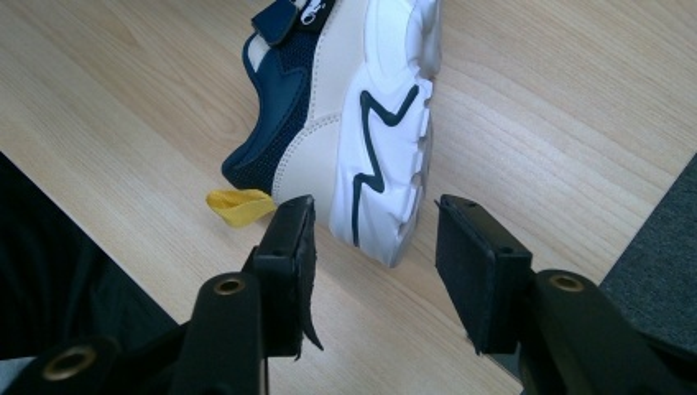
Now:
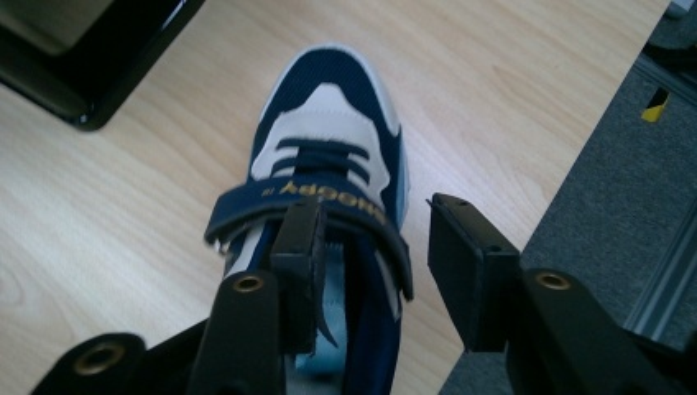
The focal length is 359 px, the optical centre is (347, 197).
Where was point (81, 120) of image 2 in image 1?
out of view
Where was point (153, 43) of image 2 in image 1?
out of view
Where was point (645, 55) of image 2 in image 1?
out of view
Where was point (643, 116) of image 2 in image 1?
out of view
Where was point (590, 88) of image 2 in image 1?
out of view
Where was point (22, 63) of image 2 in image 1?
out of view
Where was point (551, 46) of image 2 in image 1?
out of view
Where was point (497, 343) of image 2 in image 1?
on the gripper
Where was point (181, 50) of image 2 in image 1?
out of view
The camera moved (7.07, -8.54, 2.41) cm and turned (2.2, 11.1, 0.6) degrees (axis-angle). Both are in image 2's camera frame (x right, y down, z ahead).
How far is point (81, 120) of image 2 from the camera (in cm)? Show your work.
Same point in image 1: out of view, so can't triangulate
Depth ≈ 20.8 cm
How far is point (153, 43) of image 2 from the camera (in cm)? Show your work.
Same point in image 1: out of view, so can't triangulate
Depth ≈ 22.1 cm
